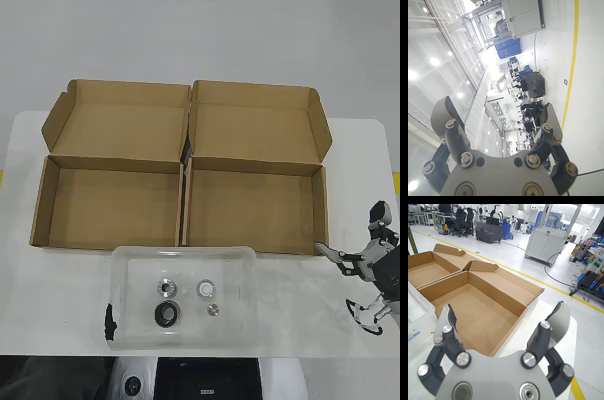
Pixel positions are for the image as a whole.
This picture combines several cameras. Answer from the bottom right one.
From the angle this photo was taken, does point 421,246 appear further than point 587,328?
Yes

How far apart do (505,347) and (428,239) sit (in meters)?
4.086

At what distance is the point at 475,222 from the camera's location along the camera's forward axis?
354.1 centimetres

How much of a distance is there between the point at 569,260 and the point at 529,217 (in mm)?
4638

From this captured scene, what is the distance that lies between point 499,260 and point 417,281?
2231 millimetres

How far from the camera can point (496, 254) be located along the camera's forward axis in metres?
2.645

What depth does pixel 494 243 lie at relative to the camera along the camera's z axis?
11.949ft

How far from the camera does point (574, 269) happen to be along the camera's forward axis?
2.980m

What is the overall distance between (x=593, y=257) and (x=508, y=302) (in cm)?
439.4

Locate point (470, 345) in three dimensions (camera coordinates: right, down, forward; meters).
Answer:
(-0.107, 0.129, 0.256)

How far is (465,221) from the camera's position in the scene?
10.482 ft

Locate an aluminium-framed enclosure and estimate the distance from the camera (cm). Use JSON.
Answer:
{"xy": [547, 243], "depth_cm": 241.1}

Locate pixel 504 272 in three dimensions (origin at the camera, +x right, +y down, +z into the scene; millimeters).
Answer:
(-15, -191, 577)

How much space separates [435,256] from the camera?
1.604ft

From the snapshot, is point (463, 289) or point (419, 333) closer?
point (419, 333)

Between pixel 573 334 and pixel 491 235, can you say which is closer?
pixel 573 334

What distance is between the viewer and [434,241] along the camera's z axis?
249.5 cm

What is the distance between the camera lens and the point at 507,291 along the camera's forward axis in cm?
37.5
